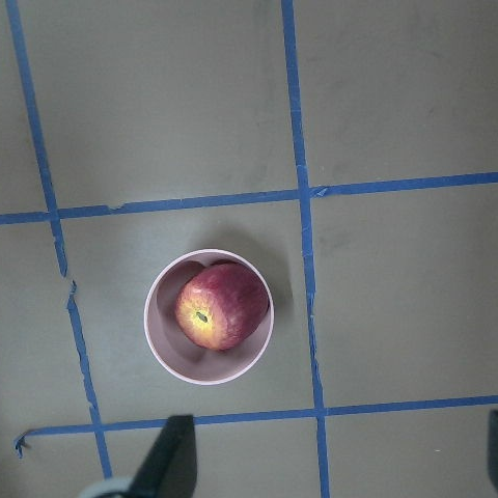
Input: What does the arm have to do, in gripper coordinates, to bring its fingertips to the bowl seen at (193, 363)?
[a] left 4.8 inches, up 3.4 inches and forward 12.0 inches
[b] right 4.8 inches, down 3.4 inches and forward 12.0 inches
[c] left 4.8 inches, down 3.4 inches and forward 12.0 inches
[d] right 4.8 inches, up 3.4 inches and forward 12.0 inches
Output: c
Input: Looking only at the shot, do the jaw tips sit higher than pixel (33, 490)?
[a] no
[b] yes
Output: b
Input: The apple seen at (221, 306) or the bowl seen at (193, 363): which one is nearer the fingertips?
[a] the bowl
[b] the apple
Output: b
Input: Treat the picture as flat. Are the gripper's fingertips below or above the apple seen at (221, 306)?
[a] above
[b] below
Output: b
